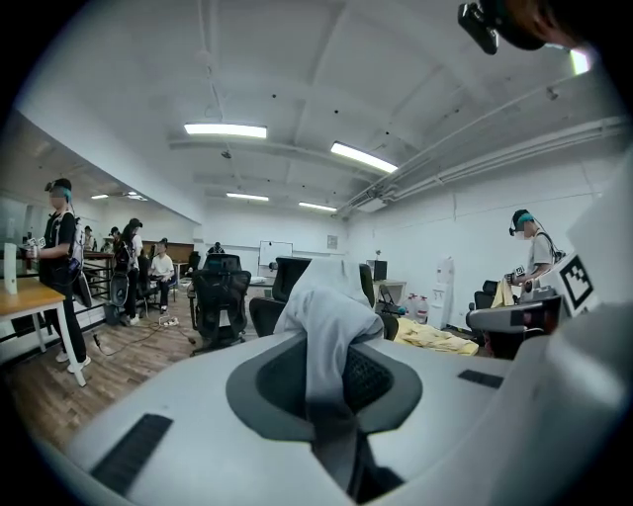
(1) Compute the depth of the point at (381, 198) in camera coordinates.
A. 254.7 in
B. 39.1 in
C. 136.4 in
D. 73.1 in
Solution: C.
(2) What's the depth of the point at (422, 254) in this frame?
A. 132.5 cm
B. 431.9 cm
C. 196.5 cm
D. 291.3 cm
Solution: D.
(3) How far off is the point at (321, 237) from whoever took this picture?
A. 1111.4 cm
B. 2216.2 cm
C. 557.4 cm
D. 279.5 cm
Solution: C.
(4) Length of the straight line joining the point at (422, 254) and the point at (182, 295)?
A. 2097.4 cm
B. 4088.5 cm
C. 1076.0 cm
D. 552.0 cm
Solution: D.
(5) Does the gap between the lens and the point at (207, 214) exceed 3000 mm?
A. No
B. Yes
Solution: B.
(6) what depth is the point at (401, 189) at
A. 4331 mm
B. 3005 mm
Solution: B.
